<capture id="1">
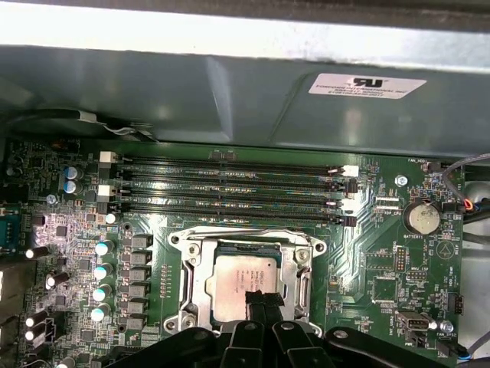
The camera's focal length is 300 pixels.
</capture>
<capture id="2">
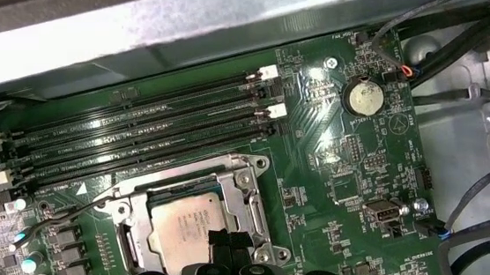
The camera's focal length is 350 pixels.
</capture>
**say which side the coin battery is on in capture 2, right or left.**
right

